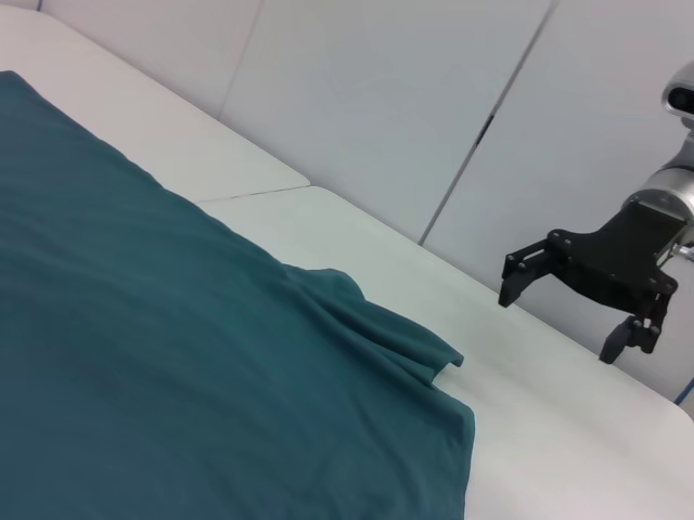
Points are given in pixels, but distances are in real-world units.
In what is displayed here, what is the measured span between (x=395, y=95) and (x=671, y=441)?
53.4 cm

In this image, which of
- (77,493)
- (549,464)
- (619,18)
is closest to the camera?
(77,493)

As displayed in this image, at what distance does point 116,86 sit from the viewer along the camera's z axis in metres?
0.95

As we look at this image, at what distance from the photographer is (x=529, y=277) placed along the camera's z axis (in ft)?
1.84

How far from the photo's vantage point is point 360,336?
57.7 centimetres

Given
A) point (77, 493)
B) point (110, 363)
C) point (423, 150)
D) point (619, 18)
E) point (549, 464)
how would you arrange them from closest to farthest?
point (77, 493) → point (110, 363) → point (549, 464) → point (619, 18) → point (423, 150)

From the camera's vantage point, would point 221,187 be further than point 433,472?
Yes

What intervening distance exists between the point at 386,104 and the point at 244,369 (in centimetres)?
53.6

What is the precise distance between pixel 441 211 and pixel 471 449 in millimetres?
448

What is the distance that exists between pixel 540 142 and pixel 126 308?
0.56 meters

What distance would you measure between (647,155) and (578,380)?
27.4cm

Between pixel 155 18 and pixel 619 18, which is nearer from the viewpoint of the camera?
pixel 619 18

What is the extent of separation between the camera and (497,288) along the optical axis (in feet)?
2.91

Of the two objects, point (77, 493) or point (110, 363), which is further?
point (110, 363)

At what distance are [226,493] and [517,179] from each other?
607mm

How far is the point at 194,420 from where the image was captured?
0.41 meters

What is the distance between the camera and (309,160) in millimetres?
980

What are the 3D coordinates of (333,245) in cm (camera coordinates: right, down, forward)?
(-0.7, -2.1, 77.5)

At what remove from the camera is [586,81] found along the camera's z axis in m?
0.79

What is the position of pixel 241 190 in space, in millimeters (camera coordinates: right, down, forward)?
(-120, -89, 802)

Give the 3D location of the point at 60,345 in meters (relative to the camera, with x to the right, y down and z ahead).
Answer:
(-0.174, 0.051, 0.416)

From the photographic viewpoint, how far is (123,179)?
67.5 centimetres

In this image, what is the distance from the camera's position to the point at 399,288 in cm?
74.6
